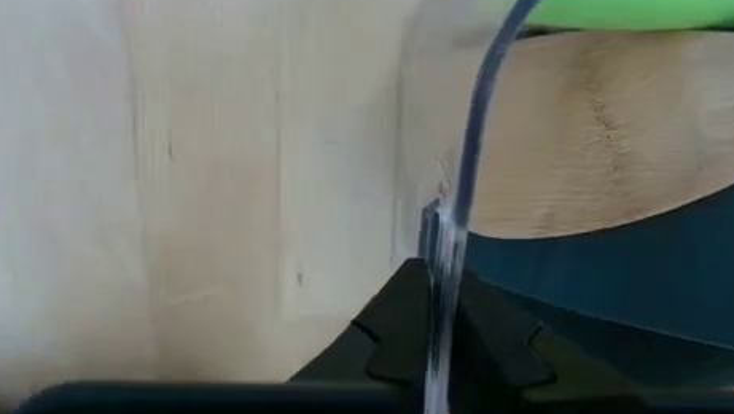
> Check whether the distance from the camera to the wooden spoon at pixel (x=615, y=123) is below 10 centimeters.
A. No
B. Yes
A
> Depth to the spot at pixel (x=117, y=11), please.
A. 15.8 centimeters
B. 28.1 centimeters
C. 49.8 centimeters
A
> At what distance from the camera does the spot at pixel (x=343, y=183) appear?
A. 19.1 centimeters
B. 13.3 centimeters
A
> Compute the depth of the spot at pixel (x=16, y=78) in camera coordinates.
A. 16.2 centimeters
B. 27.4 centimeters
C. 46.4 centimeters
A
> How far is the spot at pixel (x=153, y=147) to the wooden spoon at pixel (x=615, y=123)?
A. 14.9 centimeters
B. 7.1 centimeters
A
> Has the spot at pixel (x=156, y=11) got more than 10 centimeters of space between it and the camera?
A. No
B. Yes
B
